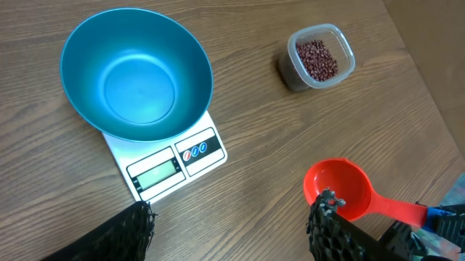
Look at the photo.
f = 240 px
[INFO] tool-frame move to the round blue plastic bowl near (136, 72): Left by 136 millimetres, then up by 1 millimetre, then forward by 261 millimetres.
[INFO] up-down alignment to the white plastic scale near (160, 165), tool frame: The up/down move of the end effector in its own frame that lines it up with the white plastic scale near (160, 165) is 121 millimetres down.
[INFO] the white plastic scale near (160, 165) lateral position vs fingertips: Left by 103 millimetres.
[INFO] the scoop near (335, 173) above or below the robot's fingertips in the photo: Above.
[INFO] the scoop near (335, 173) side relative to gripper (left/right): Right.
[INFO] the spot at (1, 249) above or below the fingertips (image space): Below.
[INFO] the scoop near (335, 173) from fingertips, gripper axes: Using the gripper's own axes, the move from the fingertips to the scoop near (335, 173) is 107 millimetres right, 76 millimetres down and 132 millimetres forward.
